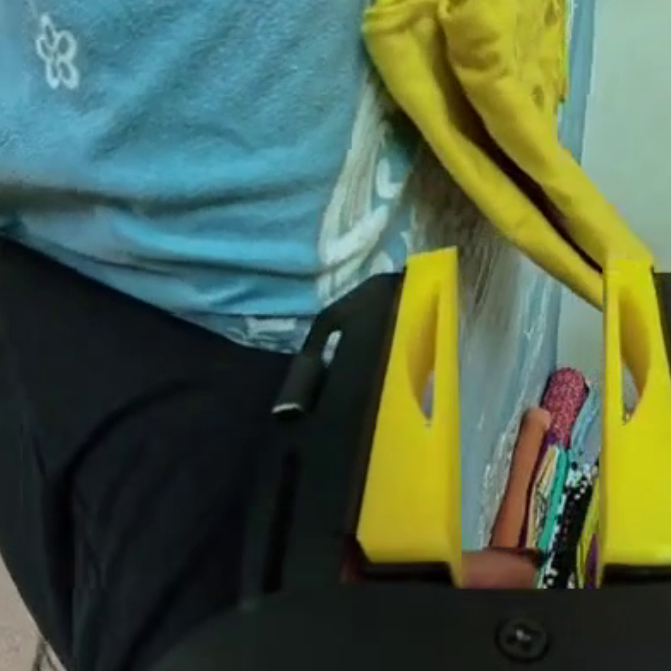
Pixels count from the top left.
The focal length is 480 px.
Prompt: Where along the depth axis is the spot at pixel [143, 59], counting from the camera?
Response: 14.4 cm.

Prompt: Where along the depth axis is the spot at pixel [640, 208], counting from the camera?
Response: 127.3 cm.

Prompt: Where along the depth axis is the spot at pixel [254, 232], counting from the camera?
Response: 20.2 cm.

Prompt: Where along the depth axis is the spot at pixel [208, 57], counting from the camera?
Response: 14.8 cm.

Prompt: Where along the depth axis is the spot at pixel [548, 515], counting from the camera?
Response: 109.2 cm.

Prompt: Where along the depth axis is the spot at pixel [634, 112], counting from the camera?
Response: 106.6 cm.

